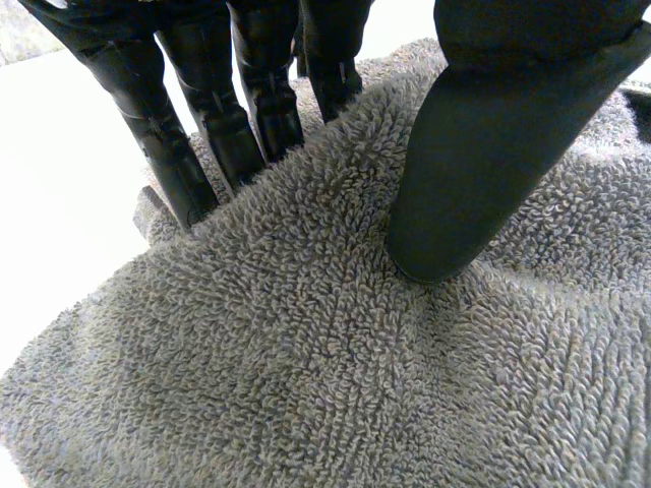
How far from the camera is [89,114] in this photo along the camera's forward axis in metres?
0.449

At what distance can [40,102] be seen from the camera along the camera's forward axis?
0.469 metres

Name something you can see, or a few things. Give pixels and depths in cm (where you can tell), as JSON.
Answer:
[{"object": "worktop", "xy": [61, 173], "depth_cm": 38.0}, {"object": "towel", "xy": [305, 357]}]

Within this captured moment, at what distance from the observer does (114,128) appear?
17.17 inches

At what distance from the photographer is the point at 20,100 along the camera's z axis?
1.559 feet

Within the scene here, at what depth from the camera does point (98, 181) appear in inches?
14.87

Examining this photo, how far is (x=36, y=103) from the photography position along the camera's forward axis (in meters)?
0.469

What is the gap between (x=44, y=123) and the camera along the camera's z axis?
432mm

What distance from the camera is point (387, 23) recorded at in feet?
1.865
